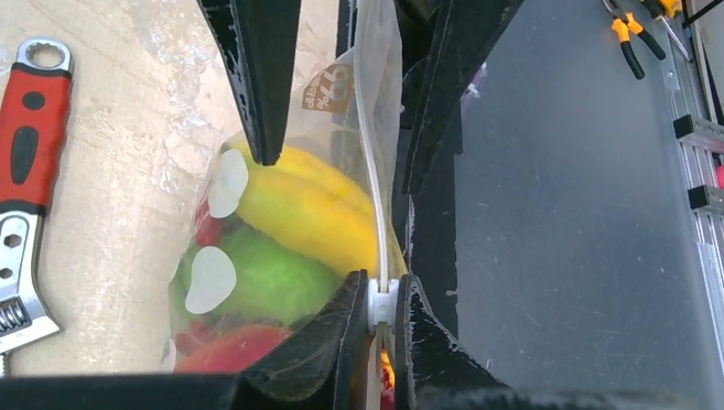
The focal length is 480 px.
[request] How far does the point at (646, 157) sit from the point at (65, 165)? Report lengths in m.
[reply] roughly 0.652 metres
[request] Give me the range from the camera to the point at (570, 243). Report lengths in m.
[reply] roughly 0.511 metres
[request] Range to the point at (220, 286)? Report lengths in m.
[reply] roughly 0.200 metres
